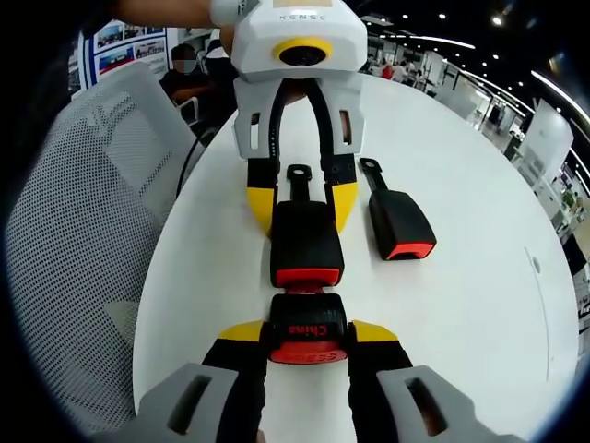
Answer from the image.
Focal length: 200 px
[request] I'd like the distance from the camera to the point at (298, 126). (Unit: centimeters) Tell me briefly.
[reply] Roughly 32.4 cm from the viewpoint.
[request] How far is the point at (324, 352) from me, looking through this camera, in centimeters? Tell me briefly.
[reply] I'd estimate 9.9 cm.
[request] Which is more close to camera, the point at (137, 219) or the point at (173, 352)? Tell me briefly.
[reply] Looks like the point at (173, 352).
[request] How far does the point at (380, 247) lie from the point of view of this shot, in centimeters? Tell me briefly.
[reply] The depth is 16.7 cm.
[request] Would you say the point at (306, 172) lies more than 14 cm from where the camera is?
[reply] yep
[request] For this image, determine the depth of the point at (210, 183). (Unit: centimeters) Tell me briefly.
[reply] Around 22.4 cm.
